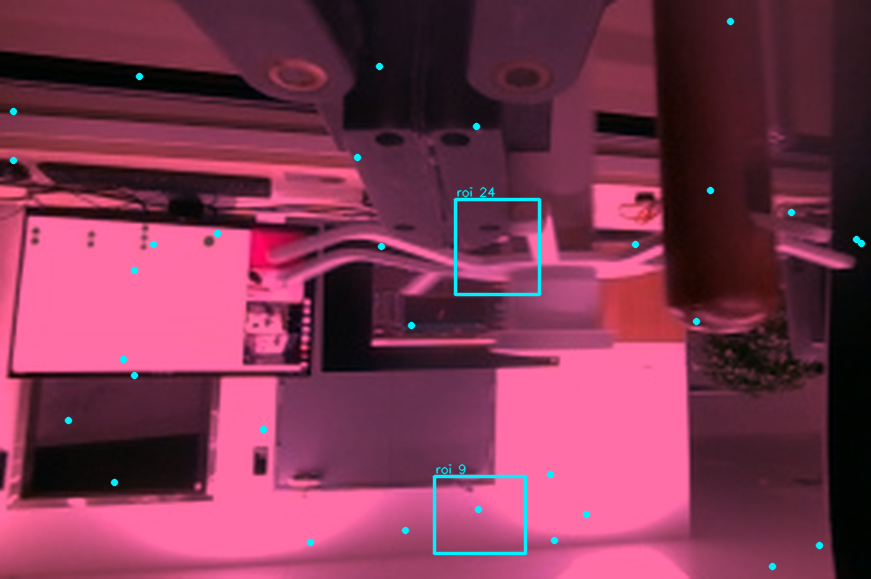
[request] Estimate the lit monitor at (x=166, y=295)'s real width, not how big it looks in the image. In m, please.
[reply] ~0.34 m.
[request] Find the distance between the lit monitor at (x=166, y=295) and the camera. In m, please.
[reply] ~1.51 m.
